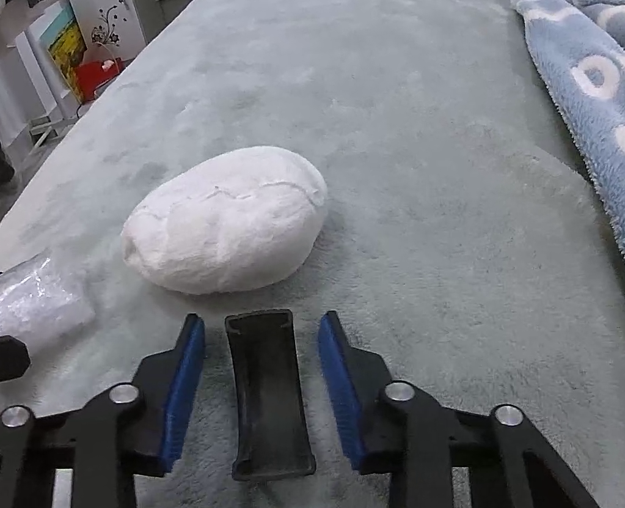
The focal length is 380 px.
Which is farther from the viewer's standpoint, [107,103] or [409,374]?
[107,103]

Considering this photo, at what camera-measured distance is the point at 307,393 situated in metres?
0.11

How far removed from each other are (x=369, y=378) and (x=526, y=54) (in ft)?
1.10

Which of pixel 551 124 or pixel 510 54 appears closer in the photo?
pixel 551 124

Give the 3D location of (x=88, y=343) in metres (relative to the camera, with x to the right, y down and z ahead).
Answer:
(-0.085, 0.036, 0.124)

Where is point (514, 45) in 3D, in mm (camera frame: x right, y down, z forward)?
(205, -194, 286)

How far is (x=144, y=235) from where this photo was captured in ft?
0.37

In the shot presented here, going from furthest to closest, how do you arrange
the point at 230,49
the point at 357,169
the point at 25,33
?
the point at 25,33 → the point at 230,49 → the point at 357,169

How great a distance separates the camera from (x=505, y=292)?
12.7 cm

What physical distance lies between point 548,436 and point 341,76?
0.25 metres

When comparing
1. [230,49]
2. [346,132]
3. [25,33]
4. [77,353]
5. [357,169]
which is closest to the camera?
[77,353]

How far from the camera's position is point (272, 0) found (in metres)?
0.44

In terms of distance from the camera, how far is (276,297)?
13.4 centimetres

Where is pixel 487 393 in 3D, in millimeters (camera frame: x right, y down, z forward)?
(57, 45, 105)

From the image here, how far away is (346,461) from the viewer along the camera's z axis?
96mm

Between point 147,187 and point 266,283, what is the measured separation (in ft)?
0.34

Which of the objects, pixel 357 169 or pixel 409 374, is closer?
pixel 409 374

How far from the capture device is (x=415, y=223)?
152mm

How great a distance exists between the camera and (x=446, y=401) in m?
0.10

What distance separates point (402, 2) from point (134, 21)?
4.383 feet

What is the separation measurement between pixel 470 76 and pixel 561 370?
21.8cm

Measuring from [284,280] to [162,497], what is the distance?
0.09 m

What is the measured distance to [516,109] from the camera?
8.10 inches
